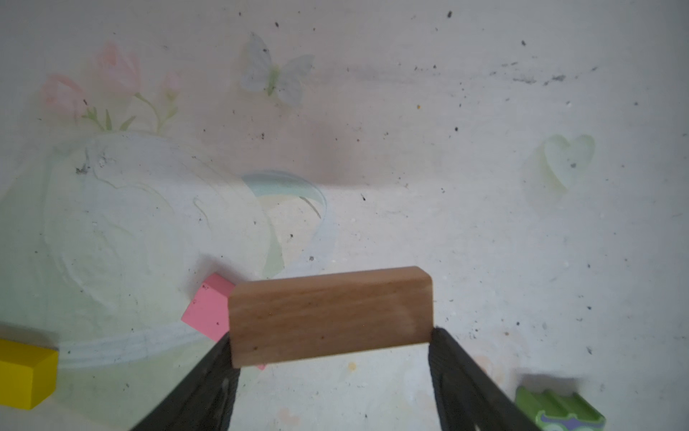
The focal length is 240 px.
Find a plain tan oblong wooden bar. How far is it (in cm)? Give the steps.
Position in the image: (302, 318)
Opposite edges: (230, 326), (432, 305)
Span in pixels = sqrt((432 - 230)^2 + (326 - 305)^2) = 203 px
Physical span ≈ 7.4 cm
Depth = focal length * physical span / span in pixels = 240 * 7.4 / 203 = 8.7 cm
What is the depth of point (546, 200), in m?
0.161
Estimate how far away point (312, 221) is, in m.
0.159
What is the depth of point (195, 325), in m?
0.150
